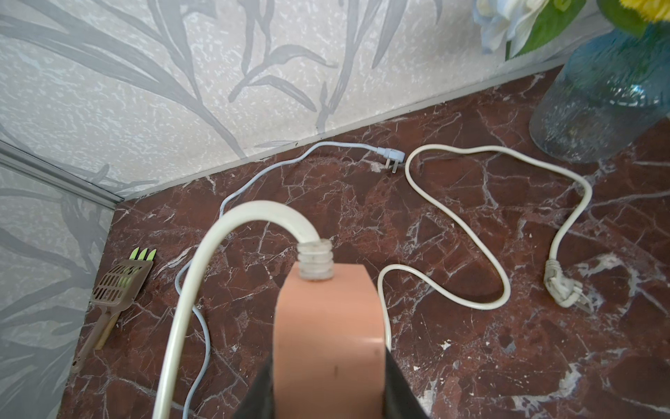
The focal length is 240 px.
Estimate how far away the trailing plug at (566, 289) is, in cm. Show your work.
Physical size ≈ 3.4 cm
Edges: (556, 301), (575, 280)
Size in pixels = √((575 - 556)² + (301 - 280)²) = 28 px
Distance = focal length × physical size / size in pixels = 240 × 3.4 / 28 = 29.1 cm
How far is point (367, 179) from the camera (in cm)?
45.5
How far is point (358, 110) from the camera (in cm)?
51.5
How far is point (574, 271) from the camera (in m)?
0.32
